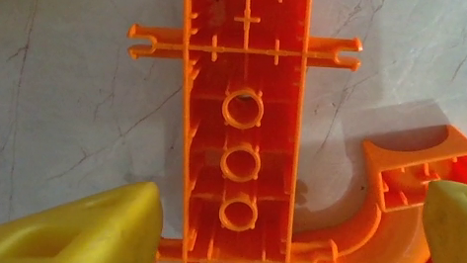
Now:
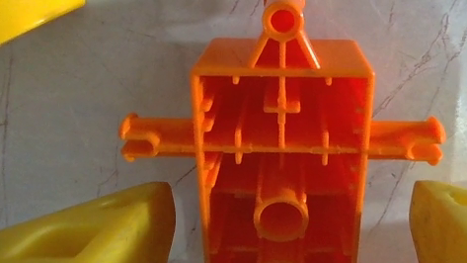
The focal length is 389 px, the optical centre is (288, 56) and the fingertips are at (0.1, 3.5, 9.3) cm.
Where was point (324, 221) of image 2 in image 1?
[275, 124]
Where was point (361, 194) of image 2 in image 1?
[301, 88]
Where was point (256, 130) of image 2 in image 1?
[228, 38]
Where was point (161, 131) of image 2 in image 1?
[158, 36]
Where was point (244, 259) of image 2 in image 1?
[213, 162]
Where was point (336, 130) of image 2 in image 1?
[284, 39]
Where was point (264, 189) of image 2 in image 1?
[231, 87]
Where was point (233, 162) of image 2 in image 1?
[210, 60]
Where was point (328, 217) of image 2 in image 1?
[278, 120]
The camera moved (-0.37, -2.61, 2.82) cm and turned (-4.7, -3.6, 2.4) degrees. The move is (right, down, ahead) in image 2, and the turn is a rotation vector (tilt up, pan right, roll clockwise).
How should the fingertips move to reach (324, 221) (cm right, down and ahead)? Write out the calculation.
Match in image 1: (275, 124)
Lens distortion: small
Without the rotation = (275, 124) rotated by (4.7, 3.6, -2.4) degrees = (302, 91)
Shift in y = 91 - 221 = -130 px
Pixels from centre = 91 - 56 = 35 px
Depth = (focal length * move down - pixels from centre * move ahead) / shift = (389 * (-2.61) - 35 * 2.82) / (-130) = (-1015.29 - 98.7) / (-130) = -1113.99 / (-130) = 8.6 cm
Right of the camera = (x - centre x) * depth / focal length = (324 - 288) * 8.6 / 389 = 0.8 cm
Down from the camera = (y - centre y) * depth / focal length = (221 - 56) * 8.6 / 389 = 3.6 cm
Offset = (right, down, depth) - fingertips = (0.8, 3.6, 8.6) - (0.1, 3.5, 9.3) = (0.7, 0.1, -0.7) cm
Between the fingers? yes
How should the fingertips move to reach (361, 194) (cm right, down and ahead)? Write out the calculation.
Match in image 1: (301, 88)
Lens distortion: small
Without the rotation = (301, 88) rotated by (4.7, 3.6, -2.4) degrees = (326, 55)
Shift in y = 55 - 194 = -139 px
Pixels from centre = 55 - 56 = -1 px
Depth = (focal length * move down - pixels from centre * move ahead) / shift = (389 * (-2.61) - (-1) * 2.82) / (-139) = (-1015.29 - (-2.82)) / (-139) = -1012.47 / (-139) = 7.3 cm
Right of the camera = (x - centre x) * depth / focal length = (361 - 288) * 7.3 / 389 = 1.4 cm
Down from the camera = (y - centre y) * depth / focal length = (194 - 56) * 7.3 / 389 = 2.6 cm
Offset = (right, down, depth) - fingertips = (1.4, 2.6, 7.3) - (0.1, 3.5, 9.3) = (1.3, -0.9, -2.0) cm
Between the fingers? maybe
